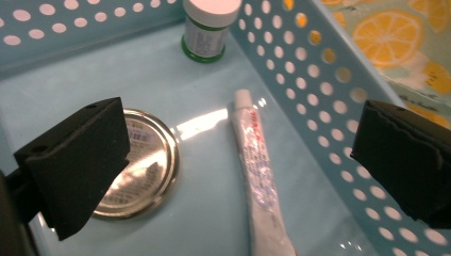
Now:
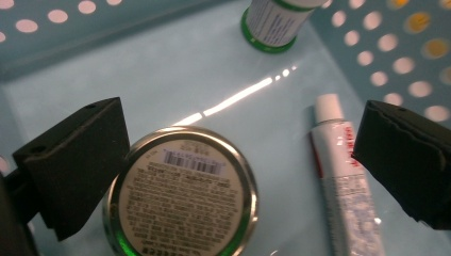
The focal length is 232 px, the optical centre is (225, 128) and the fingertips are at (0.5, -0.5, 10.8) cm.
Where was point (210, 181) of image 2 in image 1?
[142, 147]
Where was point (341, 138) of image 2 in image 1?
[249, 119]
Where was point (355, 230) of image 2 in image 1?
[257, 186]
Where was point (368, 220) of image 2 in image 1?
[267, 179]
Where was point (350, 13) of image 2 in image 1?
[256, 33]
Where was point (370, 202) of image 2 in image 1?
[269, 165]
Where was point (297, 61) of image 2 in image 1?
[225, 68]
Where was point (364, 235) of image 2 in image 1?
[263, 189]
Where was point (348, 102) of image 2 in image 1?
[265, 98]
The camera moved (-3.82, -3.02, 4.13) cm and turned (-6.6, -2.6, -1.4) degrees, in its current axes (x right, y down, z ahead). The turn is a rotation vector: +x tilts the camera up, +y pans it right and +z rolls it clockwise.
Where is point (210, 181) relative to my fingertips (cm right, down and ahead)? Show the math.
In image 1: (142, 147)
Lens distortion: small
Corrected for the turn = (142, 147) rotated by (6.6, 2.6, 1.4) degrees = (154, 118)
Shift in y = 118 - 181 = -63 px
Pixels from centre = 118 - 128 = -10 px
Depth = (focal length * move down - pixels from centre * move ahead) / shift = (232 * (-3.02) - (-10) * 4.13) / (-63) = (-700.64 - (-41.3)) / (-63) = -659.34 / (-63) = 10.5 cm
Right of the camera = (x - centre x) * depth / focal length = (210 - 225) * 10.5 / 232 = -0.7 cm
Down from the camera = (y - centre y) * depth / focal length = (181 - 128) * 10.5 / 232 = 2.4 cm
Offset = (right, down, depth) - fingertips = (-0.7, 2.4, 10.5) - (0.5, -0.5, 10.8) = (-1.2, 2.9, -0.3) cm
Between the fingers? no
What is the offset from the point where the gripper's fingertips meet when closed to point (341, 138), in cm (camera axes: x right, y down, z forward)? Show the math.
In image 1: (249, 119)
Lens distortion: small
Corrected for the turn = (249, 119) rotated by (6.6, 2.6, 1.4) degrees = (261, 93)
Shift in x = 261 - 341 = -80 px
Pixels from centre = 261 - 225 = 36 px
Depth = (focal length * move right - pixels from centre * move ahead) / shift = (232 * (-3.82) - 36 * 4.13) / (-80) = (-886.24 - 148.68) / (-80) = -1034.92 / (-80) = 12.9 cm
Right of the camera = (x - centre x) * depth / focal length = (341 - 225) * 12.9 / 232 = 6.5 cm
Down from the camera = (y - centre y) * depth / focal length = (138 - 128) * 12.9 / 232 = 0.6 cm
Offset = (right, down, depth) - fingertips = (6.5, 0.6, 12.9) - (0.5, -0.5, 10.8) = (6.0, 1.1, 2.1) cm
Between the fingers? no
